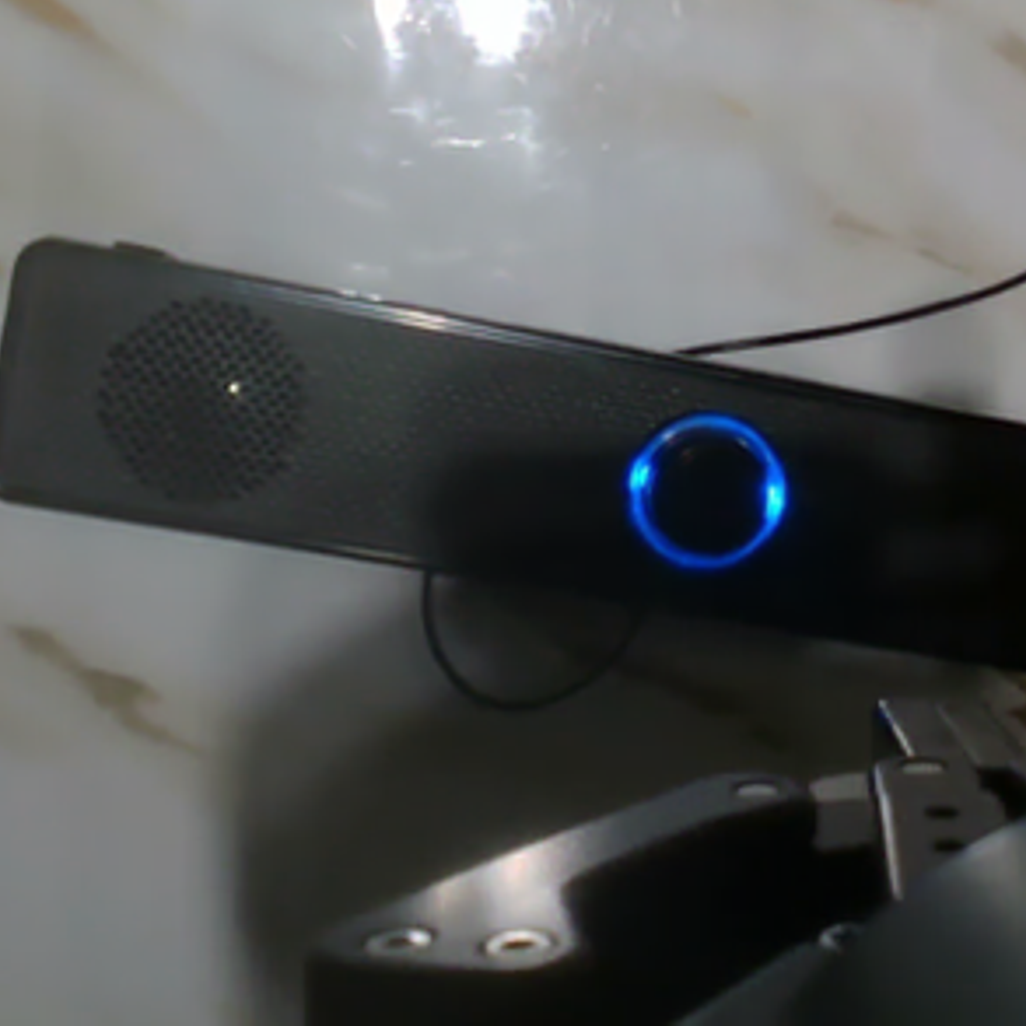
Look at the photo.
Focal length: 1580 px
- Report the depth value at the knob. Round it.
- About 36cm
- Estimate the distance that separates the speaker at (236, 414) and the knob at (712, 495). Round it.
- About 11cm
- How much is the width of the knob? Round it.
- About 4cm
